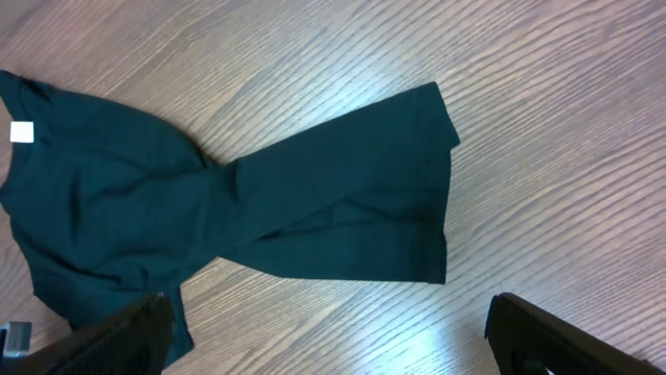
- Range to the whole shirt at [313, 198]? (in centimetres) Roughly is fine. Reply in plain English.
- Approximately 40 cm.
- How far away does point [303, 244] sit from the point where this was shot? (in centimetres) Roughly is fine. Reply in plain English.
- Somewhere near 40 cm.
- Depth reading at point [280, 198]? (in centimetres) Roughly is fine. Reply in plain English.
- Close to 40 cm.
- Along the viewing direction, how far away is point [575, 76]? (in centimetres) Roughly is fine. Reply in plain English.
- Approximately 35 cm.
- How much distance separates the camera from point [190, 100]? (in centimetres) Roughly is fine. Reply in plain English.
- Somewhere near 42 cm.
